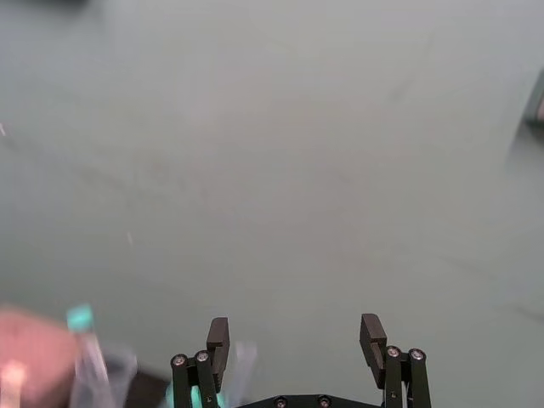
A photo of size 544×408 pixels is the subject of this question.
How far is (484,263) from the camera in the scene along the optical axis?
0.493 meters

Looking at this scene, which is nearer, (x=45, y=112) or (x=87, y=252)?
(x=45, y=112)

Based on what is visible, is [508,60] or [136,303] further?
[136,303]

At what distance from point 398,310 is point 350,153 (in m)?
0.260

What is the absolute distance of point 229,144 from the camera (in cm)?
51.1

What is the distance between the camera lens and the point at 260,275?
0.551m

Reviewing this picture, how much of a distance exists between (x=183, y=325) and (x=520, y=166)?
23.00 inches

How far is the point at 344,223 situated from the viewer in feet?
1.678

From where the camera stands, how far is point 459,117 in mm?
455

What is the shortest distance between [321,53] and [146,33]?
10.22 inches

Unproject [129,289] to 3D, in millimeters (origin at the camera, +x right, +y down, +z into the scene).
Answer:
(-260, 143, 594)

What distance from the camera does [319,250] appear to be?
0.527 metres

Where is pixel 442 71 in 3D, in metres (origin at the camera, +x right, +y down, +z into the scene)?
(0.224, -0.185, 0.445)

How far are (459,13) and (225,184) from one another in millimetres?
393

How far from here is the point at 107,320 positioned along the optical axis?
2.012 feet

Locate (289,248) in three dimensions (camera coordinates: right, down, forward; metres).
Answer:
(0.022, 0.063, 0.533)

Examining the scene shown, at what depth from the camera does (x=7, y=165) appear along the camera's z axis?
0.576 metres

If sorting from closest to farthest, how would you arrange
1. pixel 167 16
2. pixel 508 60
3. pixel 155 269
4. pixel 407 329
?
1. pixel 508 60
2. pixel 167 16
3. pixel 407 329
4. pixel 155 269

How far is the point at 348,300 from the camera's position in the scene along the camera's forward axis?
537 millimetres

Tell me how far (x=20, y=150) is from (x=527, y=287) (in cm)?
84.0

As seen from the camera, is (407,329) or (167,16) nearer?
(167,16)

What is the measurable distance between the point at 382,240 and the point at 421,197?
0.084 meters

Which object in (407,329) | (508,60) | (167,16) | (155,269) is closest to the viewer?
(508,60)
